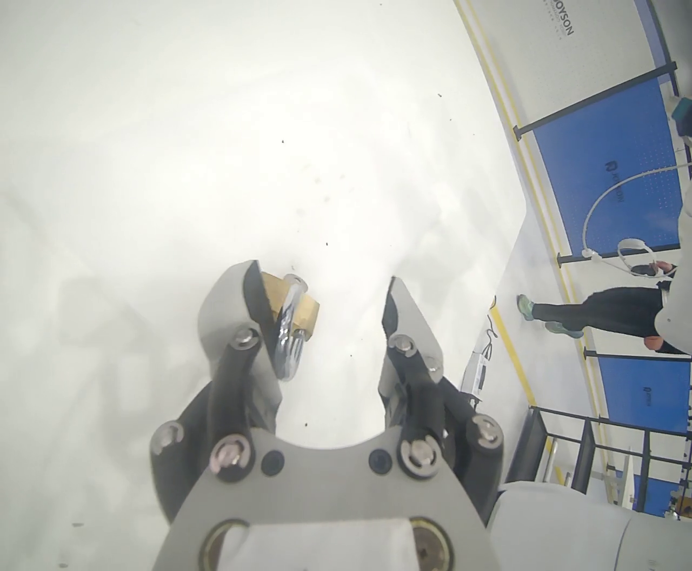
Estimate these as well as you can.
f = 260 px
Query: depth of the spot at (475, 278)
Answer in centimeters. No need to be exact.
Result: 39 centimeters
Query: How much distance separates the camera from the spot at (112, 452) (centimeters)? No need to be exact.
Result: 13 centimeters
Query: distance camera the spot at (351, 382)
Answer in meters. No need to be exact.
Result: 0.23 meters
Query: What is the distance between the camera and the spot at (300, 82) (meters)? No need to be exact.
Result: 0.21 meters
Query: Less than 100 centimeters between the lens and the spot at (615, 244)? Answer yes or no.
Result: No
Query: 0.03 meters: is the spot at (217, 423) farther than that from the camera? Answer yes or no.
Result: Yes
